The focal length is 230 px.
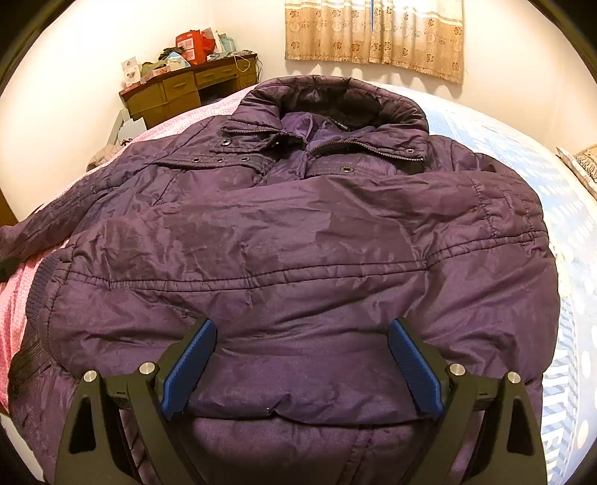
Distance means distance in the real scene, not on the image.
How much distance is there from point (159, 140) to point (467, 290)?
363 millimetres

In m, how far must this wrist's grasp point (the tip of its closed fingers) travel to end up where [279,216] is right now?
0.06

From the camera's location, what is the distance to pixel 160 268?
115mm

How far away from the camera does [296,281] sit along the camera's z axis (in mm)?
111

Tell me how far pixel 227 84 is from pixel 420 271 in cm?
208.9

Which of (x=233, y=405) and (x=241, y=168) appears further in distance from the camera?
(x=241, y=168)

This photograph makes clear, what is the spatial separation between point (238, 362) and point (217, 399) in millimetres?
21

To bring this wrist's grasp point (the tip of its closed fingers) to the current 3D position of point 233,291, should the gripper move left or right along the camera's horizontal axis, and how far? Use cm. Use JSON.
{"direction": "left", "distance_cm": 3.4}

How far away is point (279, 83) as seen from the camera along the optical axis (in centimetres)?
25.0

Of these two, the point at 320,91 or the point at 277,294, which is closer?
the point at 277,294

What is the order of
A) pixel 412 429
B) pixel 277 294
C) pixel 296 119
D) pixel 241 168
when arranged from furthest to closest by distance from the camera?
pixel 296 119 > pixel 241 168 > pixel 277 294 > pixel 412 429

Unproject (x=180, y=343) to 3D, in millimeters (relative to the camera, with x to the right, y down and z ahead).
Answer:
(-49, 35, 80)

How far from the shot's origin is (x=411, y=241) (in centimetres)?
12.3

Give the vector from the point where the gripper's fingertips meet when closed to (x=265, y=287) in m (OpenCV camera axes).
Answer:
(-0.018, -0.021, -0.018)

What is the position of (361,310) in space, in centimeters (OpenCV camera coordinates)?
(2.9, 2.6, 10.2)

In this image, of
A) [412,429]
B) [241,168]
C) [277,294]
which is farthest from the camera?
[241,168]

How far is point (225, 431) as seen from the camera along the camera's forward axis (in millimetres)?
70

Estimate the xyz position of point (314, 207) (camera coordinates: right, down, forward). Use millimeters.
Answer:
(8, -28, 133)

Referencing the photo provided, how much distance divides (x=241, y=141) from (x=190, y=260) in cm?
16.3

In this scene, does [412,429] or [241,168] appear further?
[241,168]

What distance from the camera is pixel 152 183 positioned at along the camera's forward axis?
0.18 meters

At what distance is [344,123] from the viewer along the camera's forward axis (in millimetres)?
276

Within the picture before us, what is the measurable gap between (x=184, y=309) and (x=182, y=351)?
0.126ft

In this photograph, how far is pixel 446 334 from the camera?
86 mm

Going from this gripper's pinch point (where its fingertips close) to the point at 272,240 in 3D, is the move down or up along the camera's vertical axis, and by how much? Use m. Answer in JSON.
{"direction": "up", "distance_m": 0.045}

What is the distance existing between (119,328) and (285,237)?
10.9 centimetres

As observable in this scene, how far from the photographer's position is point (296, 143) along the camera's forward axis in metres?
0.20
